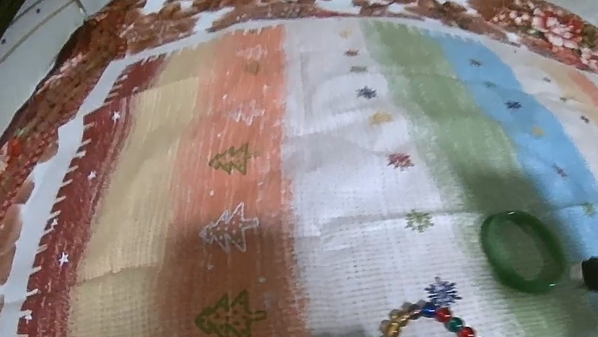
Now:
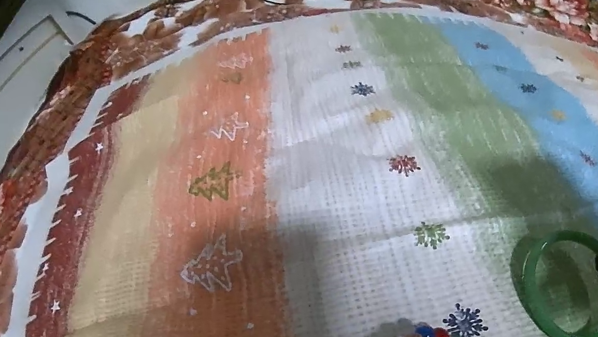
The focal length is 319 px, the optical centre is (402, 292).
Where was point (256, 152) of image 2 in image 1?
[272, 137]
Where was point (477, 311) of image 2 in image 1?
[452, 284]
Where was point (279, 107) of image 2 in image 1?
[293, 100]
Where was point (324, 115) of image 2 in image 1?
[333, 112]
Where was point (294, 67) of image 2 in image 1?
[306, 65]
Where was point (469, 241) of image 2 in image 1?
[449, 229]
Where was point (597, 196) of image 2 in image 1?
[565, 202]
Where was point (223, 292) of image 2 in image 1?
[238, 252]
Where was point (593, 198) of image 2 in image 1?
[561, 204]
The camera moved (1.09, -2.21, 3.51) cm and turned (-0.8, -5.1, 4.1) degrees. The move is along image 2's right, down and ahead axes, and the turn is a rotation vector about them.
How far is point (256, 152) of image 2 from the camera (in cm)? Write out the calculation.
Same point in image 1: (272, 137)
Lens distortion: too large to triangulate
Depth: about 20.4 cm
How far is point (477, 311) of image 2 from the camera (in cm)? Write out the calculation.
Same point in image 1: (452, 284)
Lens distortion: small
With the camera's turn undone = (452, 284) rotated by (0.8, 5.1, -4.1) degrees = (481, 275)
Disparity in y = 275 - 311 = -36 px
Pixels from centre = 275 - 292 = -17 px
Depth = (focal length * move down - pixels from centre * move ahead) / disparity = (319 * (-2.21) - (-17) * 3.51) / (-36) = (-704.99 - (-59.67)) / (-36) = -645.32 / (-36) = 17.9 cm
